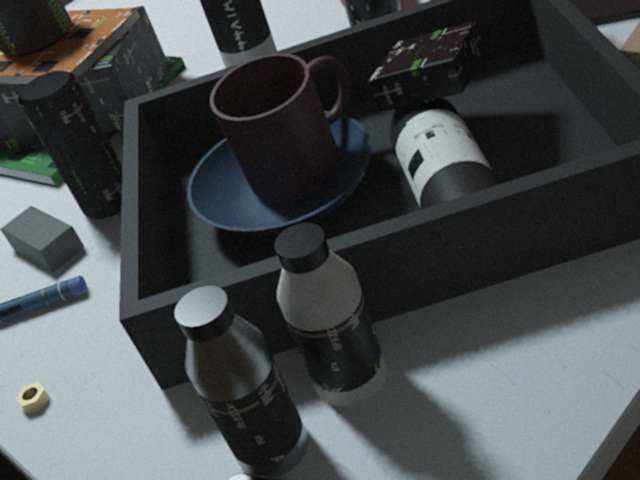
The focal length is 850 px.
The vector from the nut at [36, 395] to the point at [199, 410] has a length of 13.2 cm.
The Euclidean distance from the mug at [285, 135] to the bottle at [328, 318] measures 21.0 cm.
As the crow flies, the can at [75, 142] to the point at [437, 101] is 31.2 cm.
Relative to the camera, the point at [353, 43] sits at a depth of 78.2 cm.
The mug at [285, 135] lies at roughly 66.5 cm from the camera.
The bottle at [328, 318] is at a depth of 50.1 cm.
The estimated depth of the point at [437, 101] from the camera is 68.3 cm.
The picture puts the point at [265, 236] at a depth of 70.5 cm.
